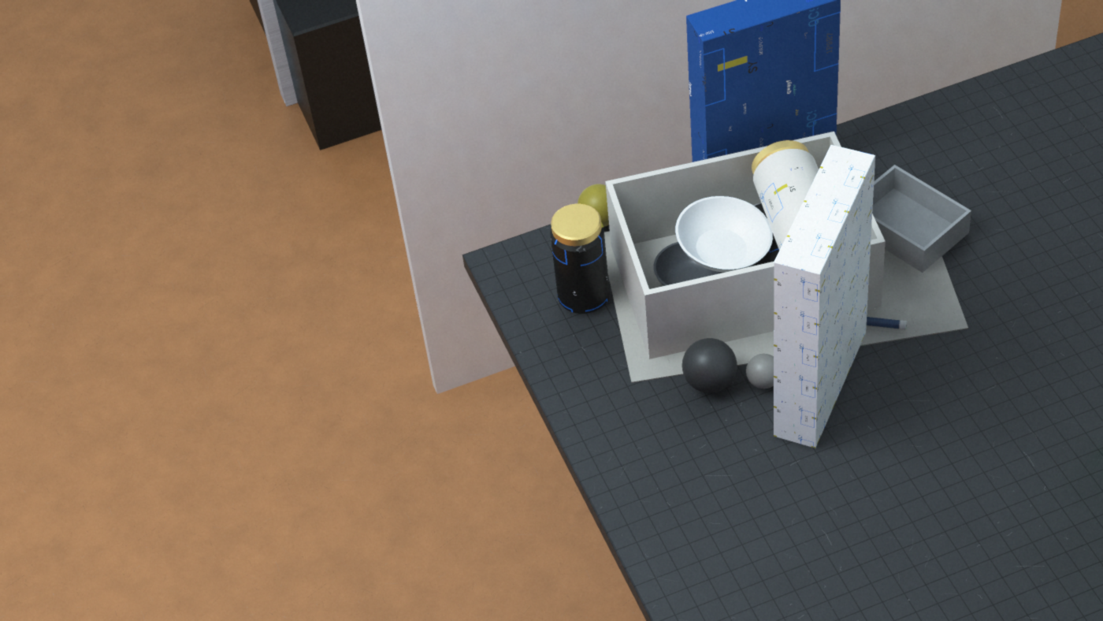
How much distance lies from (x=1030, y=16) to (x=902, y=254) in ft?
2.730

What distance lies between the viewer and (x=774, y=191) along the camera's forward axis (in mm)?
2473

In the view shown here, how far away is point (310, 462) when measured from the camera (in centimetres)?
324.3

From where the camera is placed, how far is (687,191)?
257.7 centimetres

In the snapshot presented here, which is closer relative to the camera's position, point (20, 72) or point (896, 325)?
point (896, 325)

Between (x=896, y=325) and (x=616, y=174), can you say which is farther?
(x=616, y=174)

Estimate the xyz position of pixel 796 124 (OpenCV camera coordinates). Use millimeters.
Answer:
(316, -241, 2603)

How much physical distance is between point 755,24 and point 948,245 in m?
0.388

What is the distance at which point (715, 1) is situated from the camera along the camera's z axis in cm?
293.6

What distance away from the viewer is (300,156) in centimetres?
371.5

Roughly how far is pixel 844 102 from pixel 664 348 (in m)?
0.863

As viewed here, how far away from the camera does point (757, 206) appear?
2.551 metres

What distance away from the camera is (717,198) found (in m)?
2.535

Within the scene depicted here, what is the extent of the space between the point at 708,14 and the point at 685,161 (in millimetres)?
692

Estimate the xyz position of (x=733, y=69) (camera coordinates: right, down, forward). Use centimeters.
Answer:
(22.6, -29.8, 249.3)

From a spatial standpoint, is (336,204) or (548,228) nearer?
(548,228)

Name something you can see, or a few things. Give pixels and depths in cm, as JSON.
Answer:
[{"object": "jar", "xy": [580, 258], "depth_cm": 247.6}, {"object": "bowl", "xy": [723, 233], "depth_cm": 253.7}]

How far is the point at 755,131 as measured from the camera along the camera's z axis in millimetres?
2586
